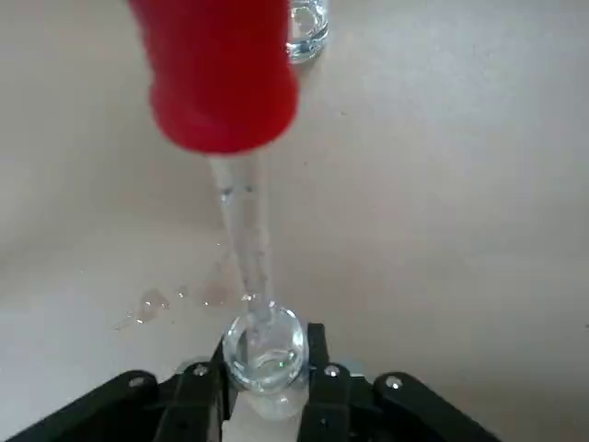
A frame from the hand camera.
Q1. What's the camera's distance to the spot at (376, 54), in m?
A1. About 0.327 m.

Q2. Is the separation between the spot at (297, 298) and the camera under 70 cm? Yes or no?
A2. Yes.

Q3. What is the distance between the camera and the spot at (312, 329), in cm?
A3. About 14.2 cm.

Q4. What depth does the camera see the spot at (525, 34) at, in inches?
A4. About 12.5 in.

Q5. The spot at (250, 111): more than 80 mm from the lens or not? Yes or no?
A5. No.

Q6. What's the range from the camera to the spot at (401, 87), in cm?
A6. About 31.9 cm.

